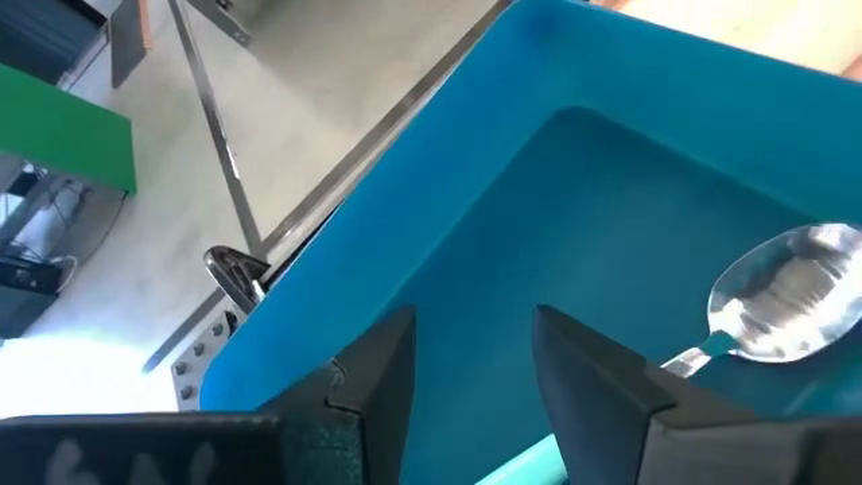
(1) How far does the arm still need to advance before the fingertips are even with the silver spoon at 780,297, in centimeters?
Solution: 4.6 cm
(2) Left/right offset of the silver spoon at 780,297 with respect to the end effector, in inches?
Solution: right by 4.6 in
